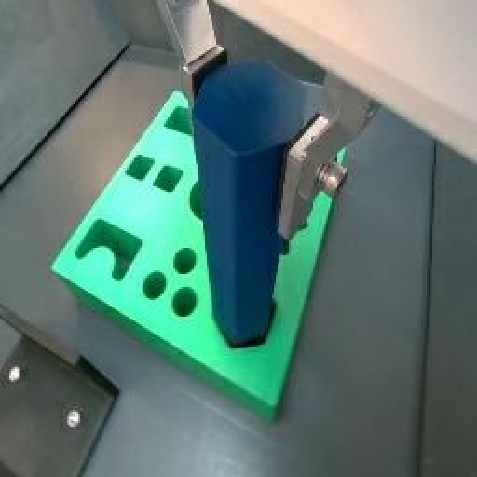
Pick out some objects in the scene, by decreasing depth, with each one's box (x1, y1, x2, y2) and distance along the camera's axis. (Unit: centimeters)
green block with holes: [52, 93, 330, 421], 27.7 cm
black metal bracket: [0, 306, 119, 477], 26.4 cm

